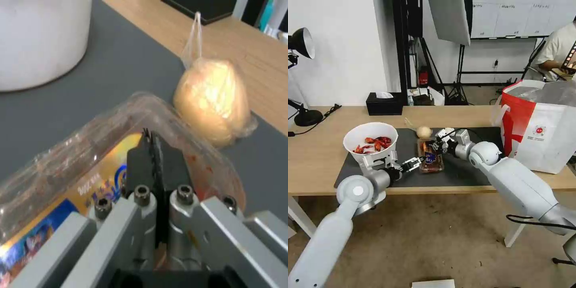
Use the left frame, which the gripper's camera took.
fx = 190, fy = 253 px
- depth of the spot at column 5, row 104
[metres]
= 0.197
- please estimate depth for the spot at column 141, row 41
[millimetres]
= 324
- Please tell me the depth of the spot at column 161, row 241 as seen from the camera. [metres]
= 0.104
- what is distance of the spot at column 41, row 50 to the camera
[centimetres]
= 19.9
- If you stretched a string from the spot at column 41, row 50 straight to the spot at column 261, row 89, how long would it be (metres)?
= 0.301
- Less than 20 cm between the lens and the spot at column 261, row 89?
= no
